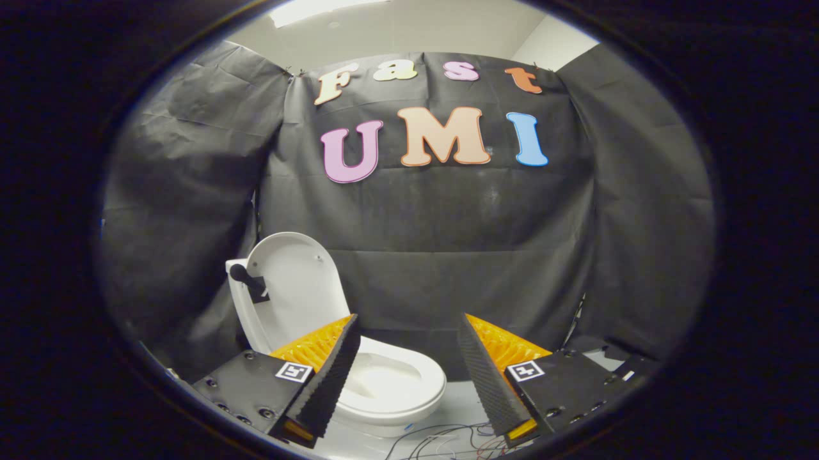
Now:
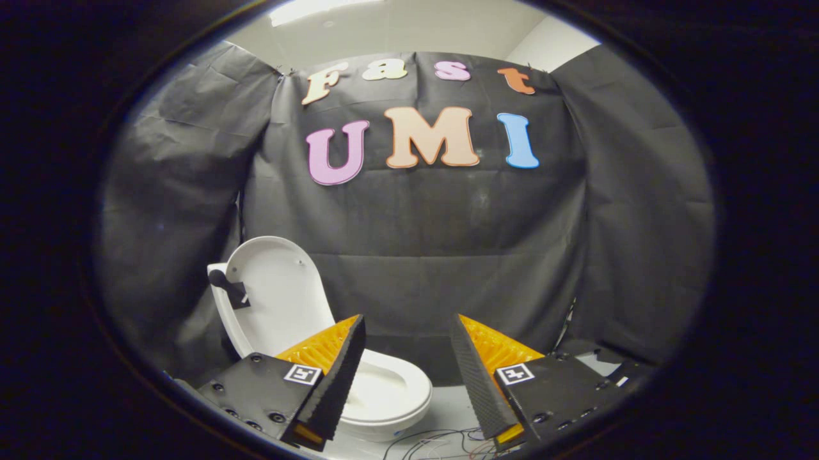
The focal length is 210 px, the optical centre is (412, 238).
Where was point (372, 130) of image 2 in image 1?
[385, 130]
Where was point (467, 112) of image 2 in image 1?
[477, 112]
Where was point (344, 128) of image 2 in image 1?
[358, 127]
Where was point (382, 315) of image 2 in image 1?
[397, 309]
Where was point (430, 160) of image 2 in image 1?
[443, 158]
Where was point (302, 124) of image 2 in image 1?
[316, 124]
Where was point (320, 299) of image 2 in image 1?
[337, 294]
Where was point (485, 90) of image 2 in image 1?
[493, 90]
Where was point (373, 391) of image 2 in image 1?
[386, 383]
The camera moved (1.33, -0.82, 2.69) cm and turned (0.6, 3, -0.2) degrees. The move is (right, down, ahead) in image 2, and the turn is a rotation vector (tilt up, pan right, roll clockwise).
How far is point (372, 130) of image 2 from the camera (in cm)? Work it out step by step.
In image 1: (385, 130)
Lens distortion: too large to triangulate
Depth by eye ≈ 72.6 cm
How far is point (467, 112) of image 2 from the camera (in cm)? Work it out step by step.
In image 1: (477, 112)
Lens distortion: too large to triangulate
Depth by eye ≈ 69.4 cm
